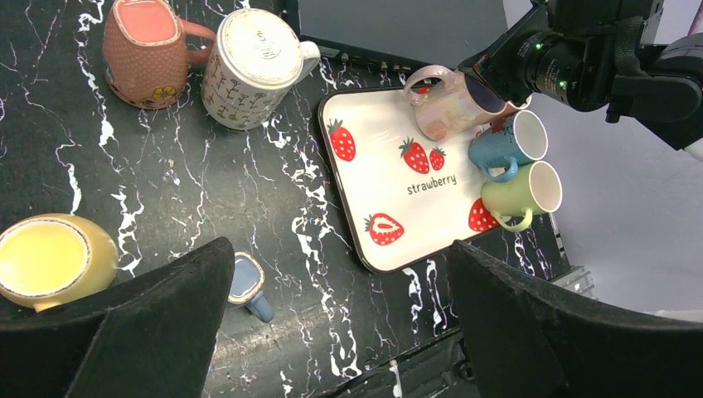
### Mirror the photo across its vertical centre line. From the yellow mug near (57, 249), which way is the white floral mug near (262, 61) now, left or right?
Left

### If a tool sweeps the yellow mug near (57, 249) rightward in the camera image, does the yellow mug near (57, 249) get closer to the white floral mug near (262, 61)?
Yes

